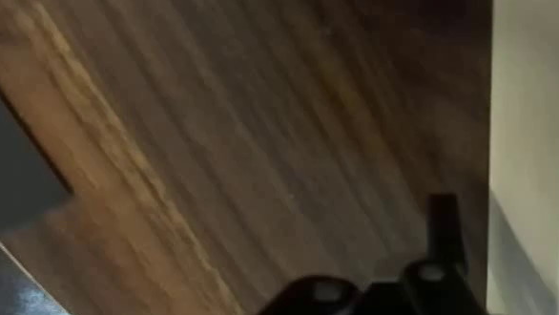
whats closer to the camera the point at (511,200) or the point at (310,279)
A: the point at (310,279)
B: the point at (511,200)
A: the point at (310,279)
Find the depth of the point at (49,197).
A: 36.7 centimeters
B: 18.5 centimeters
B: 18.5 centimeters
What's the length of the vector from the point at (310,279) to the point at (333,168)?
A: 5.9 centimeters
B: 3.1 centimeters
A: 5.9 centimeters
